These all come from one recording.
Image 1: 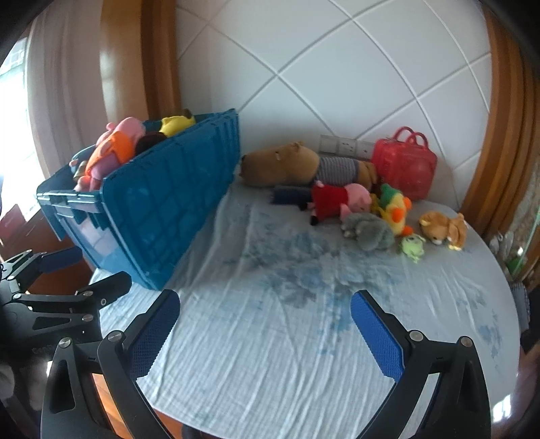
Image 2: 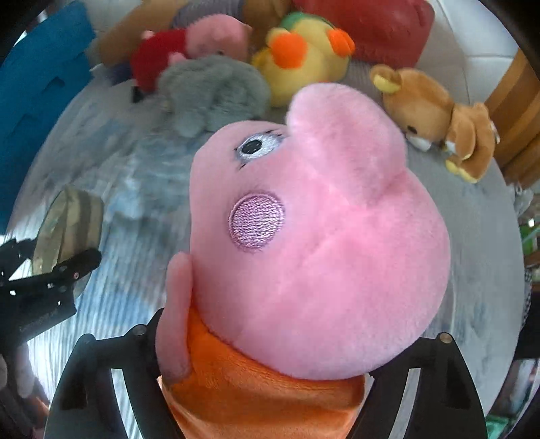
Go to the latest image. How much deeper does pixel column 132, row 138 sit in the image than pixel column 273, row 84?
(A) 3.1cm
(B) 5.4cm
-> A
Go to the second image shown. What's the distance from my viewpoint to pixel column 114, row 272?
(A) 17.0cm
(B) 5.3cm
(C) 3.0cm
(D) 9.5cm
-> A
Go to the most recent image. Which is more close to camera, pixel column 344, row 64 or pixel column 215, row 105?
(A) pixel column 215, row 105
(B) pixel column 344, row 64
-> A
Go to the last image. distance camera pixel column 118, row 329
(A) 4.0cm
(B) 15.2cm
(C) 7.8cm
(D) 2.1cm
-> B
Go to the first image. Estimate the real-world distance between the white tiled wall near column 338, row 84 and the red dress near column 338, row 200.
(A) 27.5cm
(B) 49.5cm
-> B
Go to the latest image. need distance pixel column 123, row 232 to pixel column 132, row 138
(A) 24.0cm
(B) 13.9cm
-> B
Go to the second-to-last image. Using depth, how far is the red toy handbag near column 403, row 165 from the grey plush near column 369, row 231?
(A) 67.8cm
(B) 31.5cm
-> B
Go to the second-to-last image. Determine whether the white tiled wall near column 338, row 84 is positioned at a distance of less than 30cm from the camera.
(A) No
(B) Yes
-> A
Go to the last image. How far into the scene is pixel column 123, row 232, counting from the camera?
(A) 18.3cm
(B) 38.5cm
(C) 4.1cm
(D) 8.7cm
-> A
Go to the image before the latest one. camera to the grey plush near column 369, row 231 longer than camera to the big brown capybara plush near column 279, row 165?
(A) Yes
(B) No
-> B
